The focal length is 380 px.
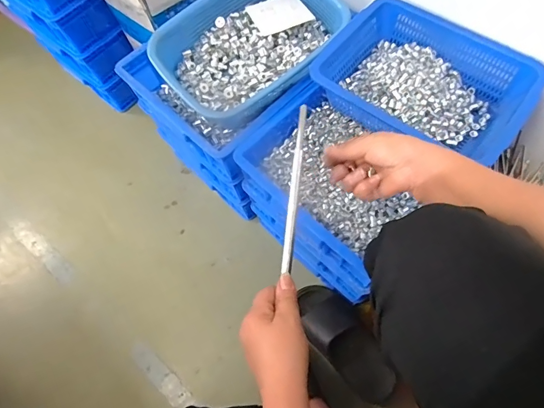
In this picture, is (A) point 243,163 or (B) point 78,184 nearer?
(A) point 243,163

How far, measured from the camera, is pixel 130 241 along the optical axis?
90.8 cm

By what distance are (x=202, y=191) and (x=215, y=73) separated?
0.331 metres

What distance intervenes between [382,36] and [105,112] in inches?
31.15

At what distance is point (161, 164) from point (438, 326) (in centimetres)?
83.1

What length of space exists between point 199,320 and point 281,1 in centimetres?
67.8

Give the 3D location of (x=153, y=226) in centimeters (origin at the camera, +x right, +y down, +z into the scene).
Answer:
(-28.2, 5.2, 92.4)

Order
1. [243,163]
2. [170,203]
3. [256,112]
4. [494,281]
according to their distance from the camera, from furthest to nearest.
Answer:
1. [170,203]
2. [256,112]
3. [243,163]
4. [494,281]

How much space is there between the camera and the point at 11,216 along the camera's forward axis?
95.7 centimetres

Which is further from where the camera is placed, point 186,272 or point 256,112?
point 186,272

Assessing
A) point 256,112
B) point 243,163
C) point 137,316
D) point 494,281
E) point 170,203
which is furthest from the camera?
point 170,203

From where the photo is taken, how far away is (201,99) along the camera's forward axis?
2.278 feet

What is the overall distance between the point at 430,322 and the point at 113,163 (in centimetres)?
90.7

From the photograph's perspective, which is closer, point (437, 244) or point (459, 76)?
point (437, 244)

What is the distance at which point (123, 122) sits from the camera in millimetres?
1062

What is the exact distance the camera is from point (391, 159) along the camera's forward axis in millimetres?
425

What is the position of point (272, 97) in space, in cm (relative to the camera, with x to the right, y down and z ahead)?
(0.2, -19.1, 66.9)

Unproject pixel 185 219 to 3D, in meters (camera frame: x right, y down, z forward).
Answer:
(-0.208, 0.038, 0.925)

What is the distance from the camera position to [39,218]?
0.950 meters

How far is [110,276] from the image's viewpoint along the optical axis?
34.37 inches

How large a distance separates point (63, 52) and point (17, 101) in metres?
0.340

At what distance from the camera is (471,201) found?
14.86 inches

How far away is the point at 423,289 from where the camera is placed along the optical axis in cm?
33.2
